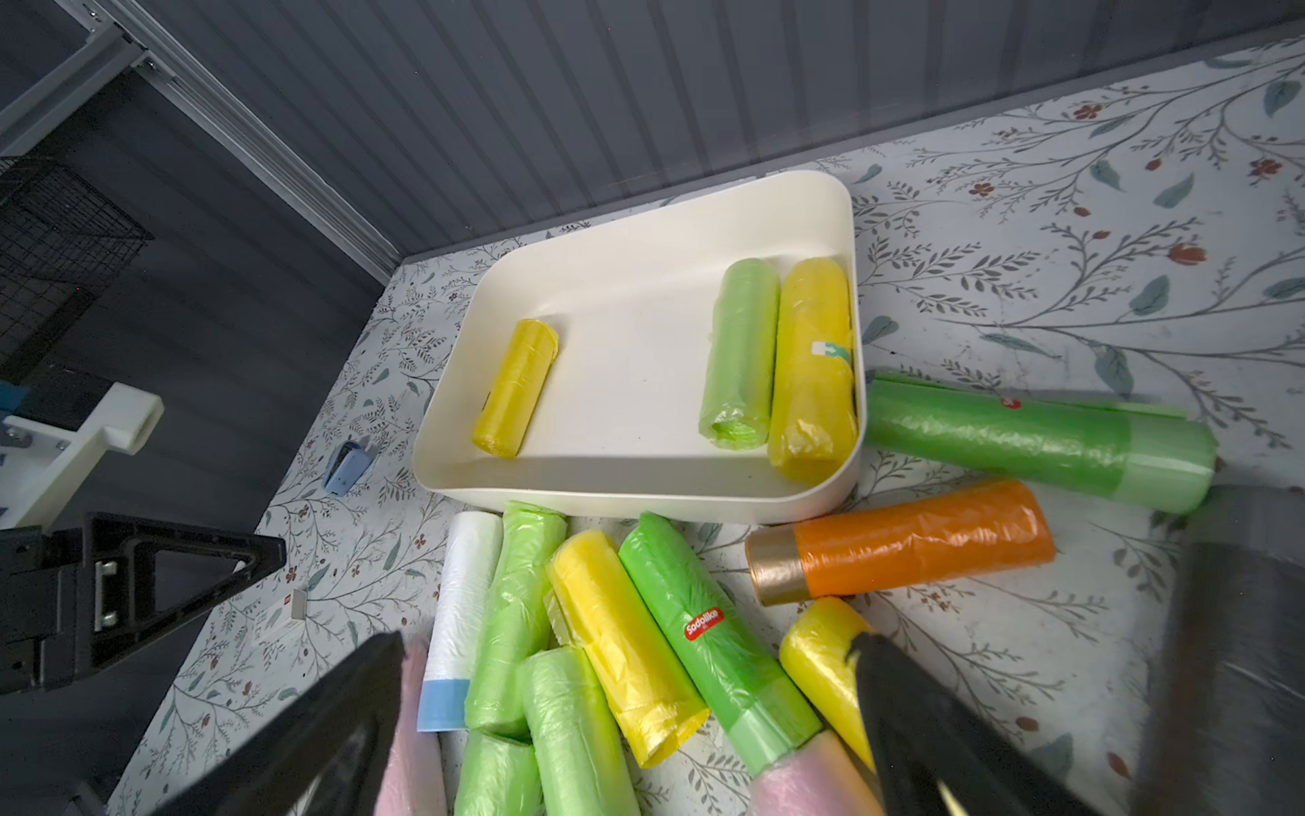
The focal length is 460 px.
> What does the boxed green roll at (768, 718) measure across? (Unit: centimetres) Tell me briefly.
4.2 centimeters wide.
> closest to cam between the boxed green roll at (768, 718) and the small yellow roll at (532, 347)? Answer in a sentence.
The boxed green roll sits closer.
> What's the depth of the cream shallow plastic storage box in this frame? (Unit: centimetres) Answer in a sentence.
I'd say 48.5 centimeters.
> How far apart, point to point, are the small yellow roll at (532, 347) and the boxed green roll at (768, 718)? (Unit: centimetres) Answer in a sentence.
They're about 34.5 centimeters apart.
